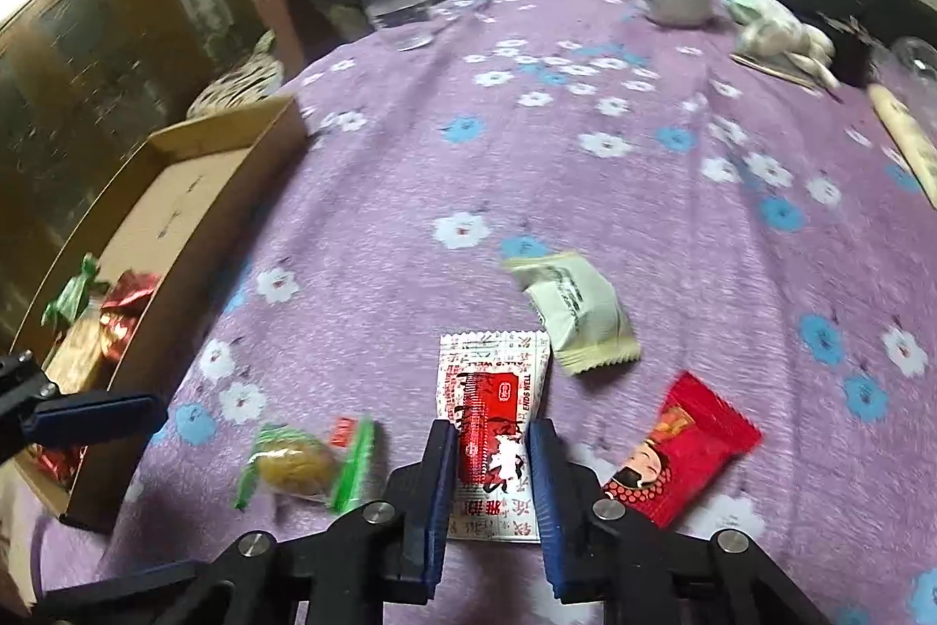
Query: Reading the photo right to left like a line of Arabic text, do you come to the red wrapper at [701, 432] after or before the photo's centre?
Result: before
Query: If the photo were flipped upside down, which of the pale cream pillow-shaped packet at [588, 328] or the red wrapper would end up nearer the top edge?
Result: the red wrapper
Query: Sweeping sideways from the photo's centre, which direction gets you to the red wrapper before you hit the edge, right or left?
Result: right
